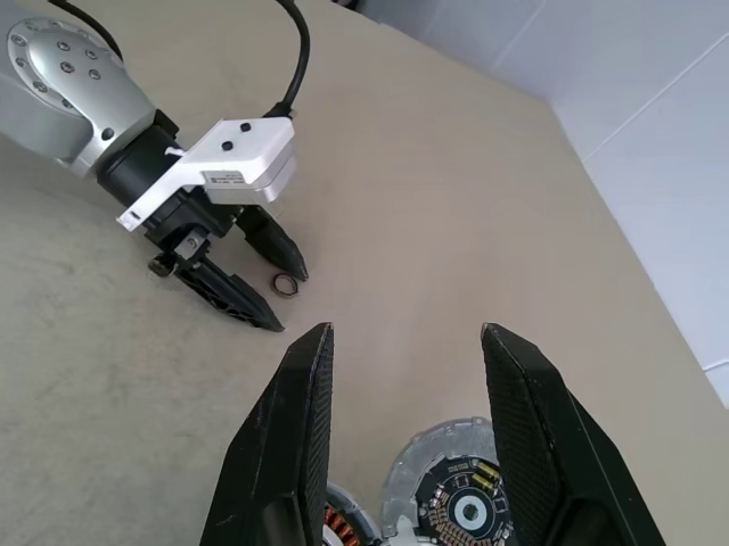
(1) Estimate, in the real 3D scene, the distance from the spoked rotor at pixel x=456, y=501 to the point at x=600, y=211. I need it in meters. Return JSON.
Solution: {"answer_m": 0.623}
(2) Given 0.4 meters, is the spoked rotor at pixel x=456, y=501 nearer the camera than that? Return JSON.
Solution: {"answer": true}
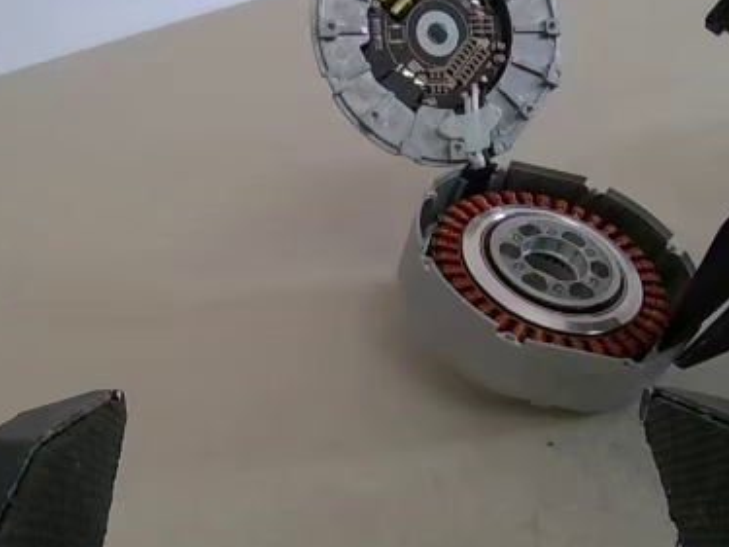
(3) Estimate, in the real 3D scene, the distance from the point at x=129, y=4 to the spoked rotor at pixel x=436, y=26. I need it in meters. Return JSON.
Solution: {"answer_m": 0.411}
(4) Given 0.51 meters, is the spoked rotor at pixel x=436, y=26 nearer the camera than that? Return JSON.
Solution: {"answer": true}
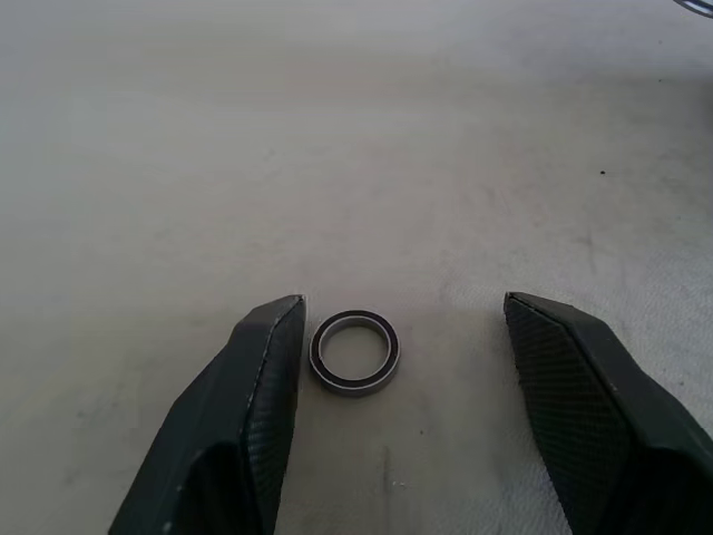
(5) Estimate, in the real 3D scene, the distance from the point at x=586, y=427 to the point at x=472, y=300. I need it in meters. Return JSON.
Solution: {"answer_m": 0.048}
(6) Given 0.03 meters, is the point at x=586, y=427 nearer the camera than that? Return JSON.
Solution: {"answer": false}
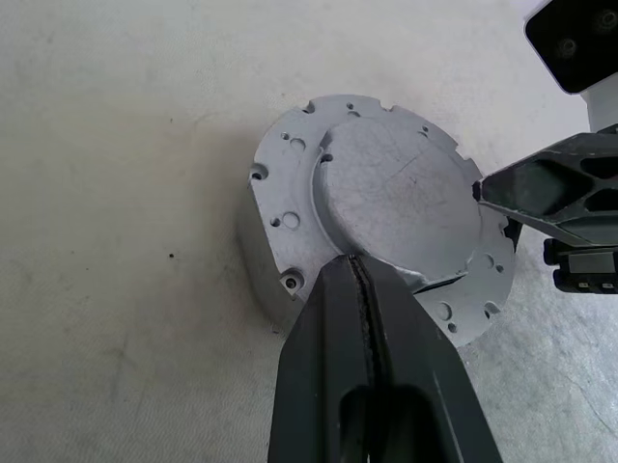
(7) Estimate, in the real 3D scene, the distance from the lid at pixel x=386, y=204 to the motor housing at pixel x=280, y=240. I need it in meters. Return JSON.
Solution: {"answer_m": 0.036}
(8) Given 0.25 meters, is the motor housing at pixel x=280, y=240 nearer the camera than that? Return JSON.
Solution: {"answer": true}
